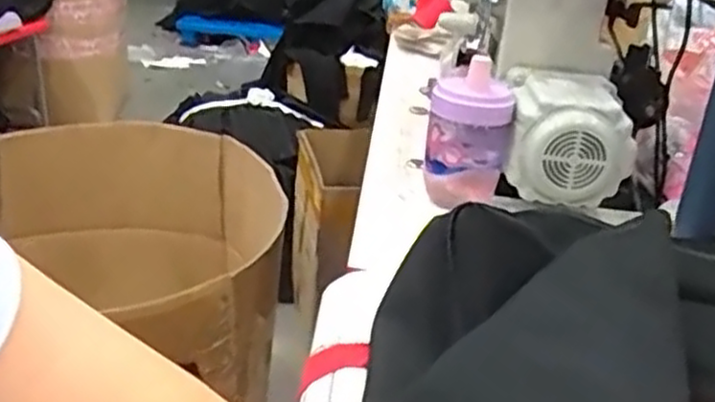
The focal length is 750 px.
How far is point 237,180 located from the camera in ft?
4.906

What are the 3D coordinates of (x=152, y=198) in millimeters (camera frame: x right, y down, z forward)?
(-447, -5, 1647)

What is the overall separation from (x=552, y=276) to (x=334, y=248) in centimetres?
117.3

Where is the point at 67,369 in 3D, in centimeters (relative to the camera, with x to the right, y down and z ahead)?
(-11.5, 6.7, 29.9)

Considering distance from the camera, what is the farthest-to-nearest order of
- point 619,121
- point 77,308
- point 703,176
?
point 703,176 > point 619,121 > point 77,308

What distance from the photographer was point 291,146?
2.163 meters

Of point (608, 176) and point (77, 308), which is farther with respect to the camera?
point (608, 176)

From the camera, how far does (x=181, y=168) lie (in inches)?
63.21

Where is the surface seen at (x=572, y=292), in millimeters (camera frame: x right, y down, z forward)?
(138, 59, 482)

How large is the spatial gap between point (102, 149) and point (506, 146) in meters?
1.174

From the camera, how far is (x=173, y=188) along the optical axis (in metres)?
1.622

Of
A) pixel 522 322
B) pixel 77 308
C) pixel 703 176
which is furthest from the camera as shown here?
pixel 703 176

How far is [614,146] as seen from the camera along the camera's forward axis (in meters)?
0.719

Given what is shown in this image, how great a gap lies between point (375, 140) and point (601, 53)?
0.291 meters

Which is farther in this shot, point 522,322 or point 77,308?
point 522,322

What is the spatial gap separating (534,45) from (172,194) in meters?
0.991

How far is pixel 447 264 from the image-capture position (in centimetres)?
50.6

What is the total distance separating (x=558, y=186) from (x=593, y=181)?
0.108ft

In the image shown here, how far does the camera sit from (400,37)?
60.75 inches

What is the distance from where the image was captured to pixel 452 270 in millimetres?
502

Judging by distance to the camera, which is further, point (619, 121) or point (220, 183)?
point (220, 183)

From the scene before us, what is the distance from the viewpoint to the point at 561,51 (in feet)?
2.761

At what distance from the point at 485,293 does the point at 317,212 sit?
1.222 m
